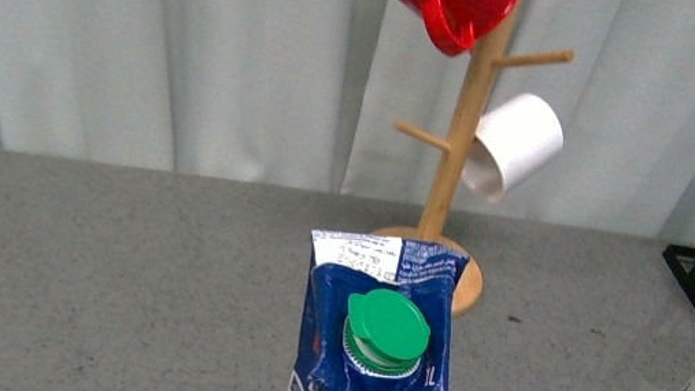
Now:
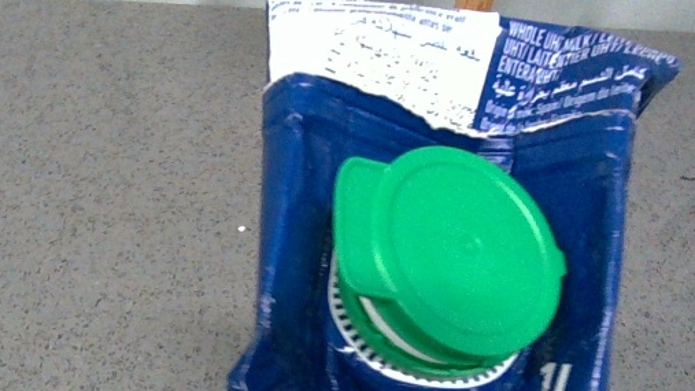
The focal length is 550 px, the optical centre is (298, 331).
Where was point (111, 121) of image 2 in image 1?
[184, 255]
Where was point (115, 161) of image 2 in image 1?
[185, 281]
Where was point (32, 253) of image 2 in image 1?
[122, 336]
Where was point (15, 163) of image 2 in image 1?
[116, 276]
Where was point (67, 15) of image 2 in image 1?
[160, 181]
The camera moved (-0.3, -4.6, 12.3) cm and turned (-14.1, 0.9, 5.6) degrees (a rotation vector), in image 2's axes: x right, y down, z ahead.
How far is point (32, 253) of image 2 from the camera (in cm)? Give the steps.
Same point in image 1: (122, 336)
Lens distortion: small
With the camera's turn undone = (122, 336) rotated by (14.1, -0.9, -5.6) degrees = (103, 216)
Parallax in x = 103 - 32 = 71 px
Pixels from centre = 103 - 298 = -195 px
Depth = (focal length * move right - pixels from centre * move ahead) / parallax = (550 * (-0.3) - (-195) * 12.3) / 71 = (-165 - (-2398.5)) / 71 = 2233.5 / 71 = 31.5 cm
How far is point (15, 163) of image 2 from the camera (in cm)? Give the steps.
Same point in image 1: (116, 276)
Lens distortion: small
With the camera's turn undone = (116, 276) rotated by (14.1, -0.9, -5.6) degrees = (85, 153)
Parallax in x = 85 - 15 = 70 px
Pixels from centre = 85 - 298 = -213 px
Depth = (focal length * move right - pixels from centre * move ahead) / parallax = (550 * (-0.3) - (-213) * 12.3) / 70 = (-165 - (-2619.9)) / 70 = 2454.9 / 70 = 35.1 cm
